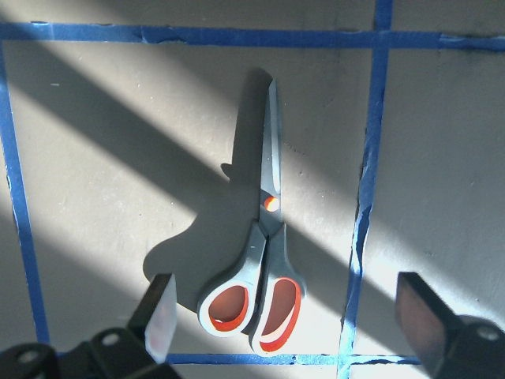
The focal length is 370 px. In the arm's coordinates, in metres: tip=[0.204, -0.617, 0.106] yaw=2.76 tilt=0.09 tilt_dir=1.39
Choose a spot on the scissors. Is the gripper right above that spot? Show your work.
Scissors: pixel (262, 287)
Going straight down, the gripper lands at: (276, 205)
Offset right in the image: about -0.011 m
Offset up in the image: about -0.061 m
Image right, in the arm's axes = (cos(yaw), sin(yaw)) = (cos(2.76), sin(2.76)) = (-0.928, 0.372)
Image up, in the arm's axes = (-sin(yaw), cos(yaw)) = (-0.372, -0.928)
Move = offset right * image right + offset up * image up = -0.011 * (-0.928, 0.372) + (-0.061) * (-0.372, -0.928) = (0.033, 0.053) m
Goal = tip + move = (0.204, -0.617) + (0.033, 0.053) = (0.237, -0.564) m
Length of the move = sqrt(0.033^2 + 0.053^2) = 0.062 m
Lined up (within 0.02 m)? 0.062 >= 0.02, so no
